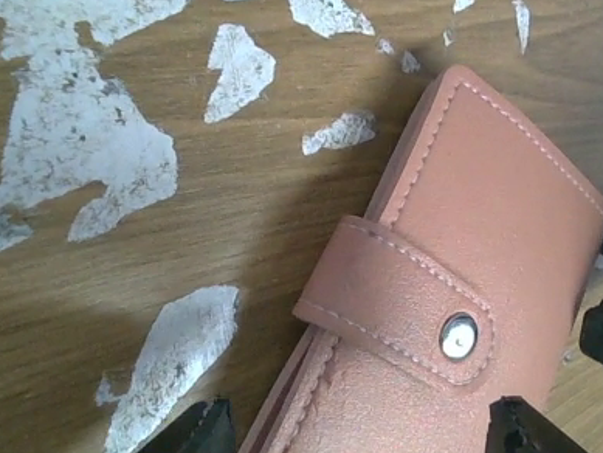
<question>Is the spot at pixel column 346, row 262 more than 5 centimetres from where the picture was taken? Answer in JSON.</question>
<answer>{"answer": true}</answer>
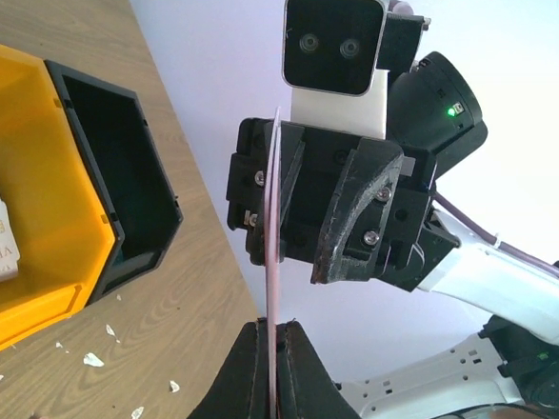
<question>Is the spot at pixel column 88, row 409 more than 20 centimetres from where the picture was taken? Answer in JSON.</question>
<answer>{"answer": true}</answer>
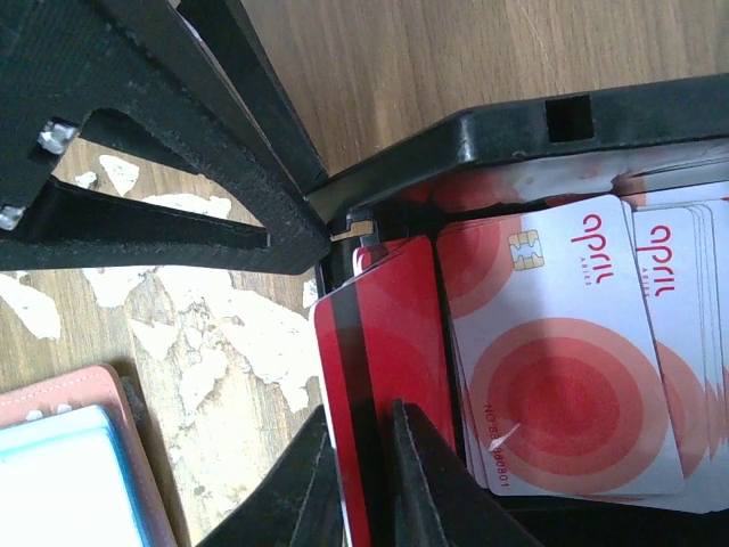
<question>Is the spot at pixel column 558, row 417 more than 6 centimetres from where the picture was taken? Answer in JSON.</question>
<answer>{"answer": true}</answer>
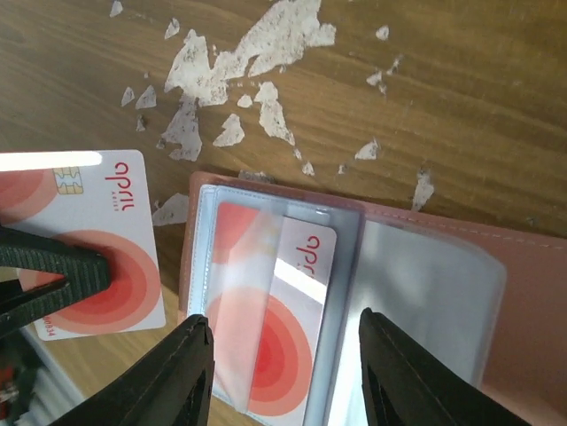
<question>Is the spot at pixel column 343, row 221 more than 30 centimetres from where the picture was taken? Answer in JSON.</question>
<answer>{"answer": false}</answer>
